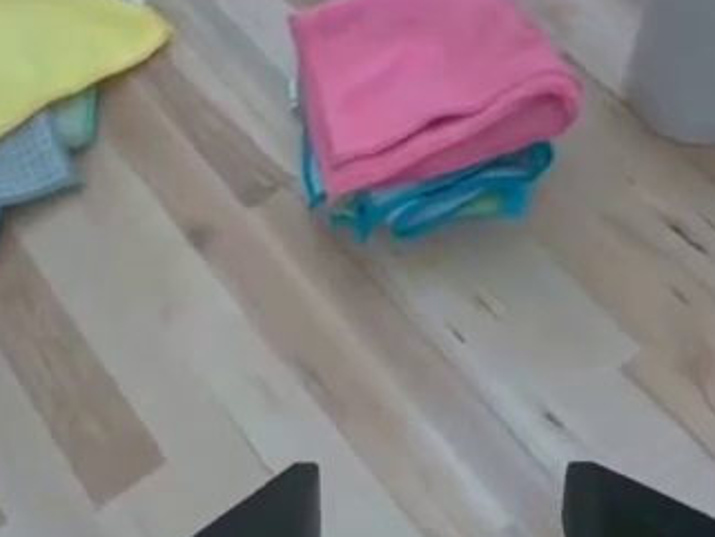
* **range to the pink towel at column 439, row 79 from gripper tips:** 36.7 centimetres.
